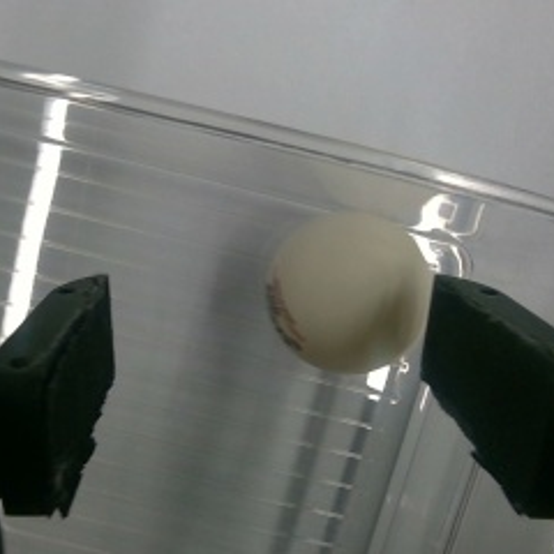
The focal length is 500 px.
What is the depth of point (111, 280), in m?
0.15
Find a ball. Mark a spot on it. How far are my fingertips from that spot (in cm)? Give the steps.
Where the fingertips would meet: at (268, 310), depth ≈ 11.4 cm
Ball: at (342, 287), depth ≈ 11.4 cm
Ahead = object depth − fingertip depth = 11.4 − 11.4 = 0.0 cm
Right of the fingertips ≈ 1.7 cm
Down from the fingertips ≈ -0.5 cm
Distance = √(ahead² + right² + down²) = √(0.0² + 1.7² + (-0.5)²) = 1.8 cm
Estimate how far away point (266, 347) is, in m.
0.16
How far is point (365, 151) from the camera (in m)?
0.15
